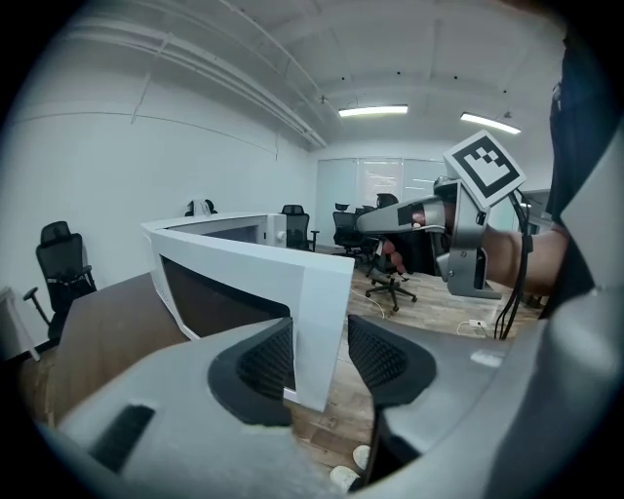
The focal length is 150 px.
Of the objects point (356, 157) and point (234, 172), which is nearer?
point (234, 172)

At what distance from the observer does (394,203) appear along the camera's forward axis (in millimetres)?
1293

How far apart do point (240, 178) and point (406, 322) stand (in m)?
2.98

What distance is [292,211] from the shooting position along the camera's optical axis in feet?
7.54

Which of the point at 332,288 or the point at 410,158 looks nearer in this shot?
the point at 332,288

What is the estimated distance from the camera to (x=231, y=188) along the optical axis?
6.553 feet

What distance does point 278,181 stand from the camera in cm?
287.1

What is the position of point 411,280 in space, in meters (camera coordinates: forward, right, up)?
(2.213, 1.638, -0.544)

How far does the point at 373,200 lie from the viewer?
3329 mm

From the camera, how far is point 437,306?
1.51m

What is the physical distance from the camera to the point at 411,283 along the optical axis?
2.11 meters

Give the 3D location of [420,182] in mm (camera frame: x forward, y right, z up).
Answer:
(2767, 2391, 1489)

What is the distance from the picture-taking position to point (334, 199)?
146.53 inches

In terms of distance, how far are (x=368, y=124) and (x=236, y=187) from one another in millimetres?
3422

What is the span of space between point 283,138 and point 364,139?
194.6 cm

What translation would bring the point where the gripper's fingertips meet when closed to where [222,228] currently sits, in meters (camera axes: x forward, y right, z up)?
(0.249, -0.257, 0.107)

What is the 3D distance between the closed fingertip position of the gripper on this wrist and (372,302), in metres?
1.79

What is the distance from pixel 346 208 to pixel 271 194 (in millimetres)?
1623

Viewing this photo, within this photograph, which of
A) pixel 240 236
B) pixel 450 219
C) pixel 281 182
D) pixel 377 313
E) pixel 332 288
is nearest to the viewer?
pixel 332 288

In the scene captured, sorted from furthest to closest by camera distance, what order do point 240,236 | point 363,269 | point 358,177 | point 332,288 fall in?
1. point 358,177
2. point 363,269
3. point 240,236
4. point 332,288

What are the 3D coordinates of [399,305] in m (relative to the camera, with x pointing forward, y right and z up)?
(1.587, 1.021, -0.699)

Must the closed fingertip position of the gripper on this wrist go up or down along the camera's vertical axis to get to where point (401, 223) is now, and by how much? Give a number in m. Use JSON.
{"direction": "up", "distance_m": 0.079}

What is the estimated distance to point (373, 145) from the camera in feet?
9.84

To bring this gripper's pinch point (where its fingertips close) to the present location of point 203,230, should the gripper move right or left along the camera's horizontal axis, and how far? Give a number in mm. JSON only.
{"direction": "left", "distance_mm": 278}

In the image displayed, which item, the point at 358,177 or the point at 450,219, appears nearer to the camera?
the point at 450,219

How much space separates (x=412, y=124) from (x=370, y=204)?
227.1 centimetres

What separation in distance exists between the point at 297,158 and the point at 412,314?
12.628ft
